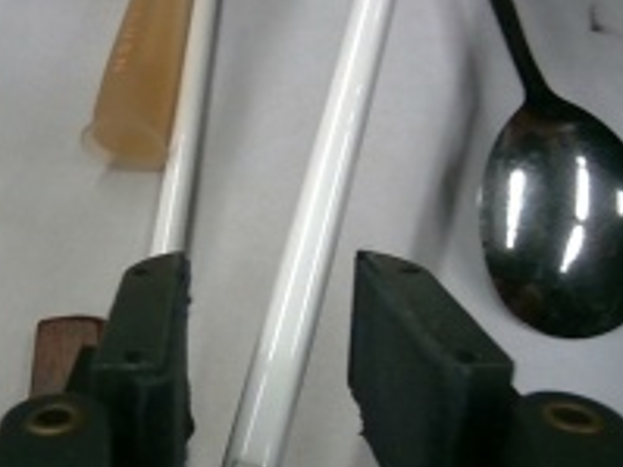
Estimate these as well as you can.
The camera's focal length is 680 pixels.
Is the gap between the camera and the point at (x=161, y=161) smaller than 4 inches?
No
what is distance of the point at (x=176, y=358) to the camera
~76 millimeters
